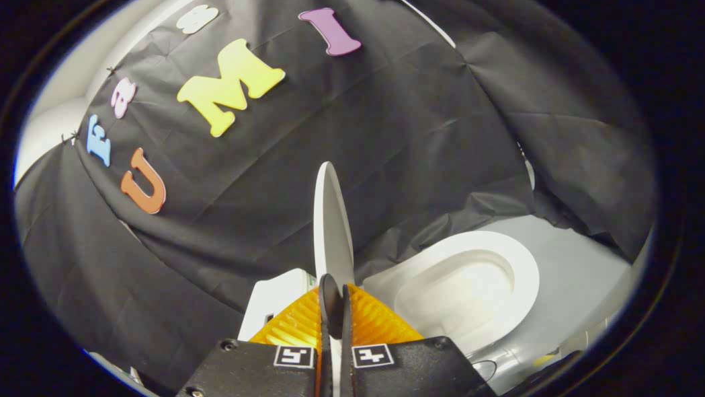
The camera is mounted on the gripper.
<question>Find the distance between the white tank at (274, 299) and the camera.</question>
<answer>47.2 centimetres</answer>
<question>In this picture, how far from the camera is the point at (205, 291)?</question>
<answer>101.9 centimetres</answer>
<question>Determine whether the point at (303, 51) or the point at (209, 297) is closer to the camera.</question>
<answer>the point at (303, 51)</answer>
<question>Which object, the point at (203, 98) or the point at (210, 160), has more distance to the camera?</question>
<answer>the point at (210, 160)</answer>
